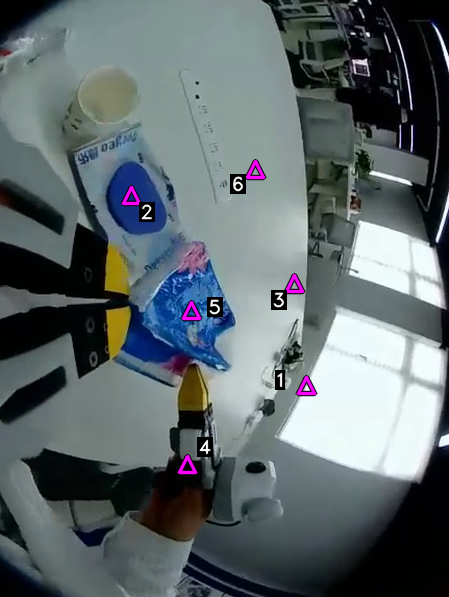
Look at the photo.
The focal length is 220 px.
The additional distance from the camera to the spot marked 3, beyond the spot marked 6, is 56.1 centimeters.
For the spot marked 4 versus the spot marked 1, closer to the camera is the spot marked 4.
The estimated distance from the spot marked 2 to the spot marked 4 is 31.7 centimeters.
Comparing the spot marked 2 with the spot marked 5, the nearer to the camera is the spot marked 5.
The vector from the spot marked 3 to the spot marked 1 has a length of 150.1 centimeters.
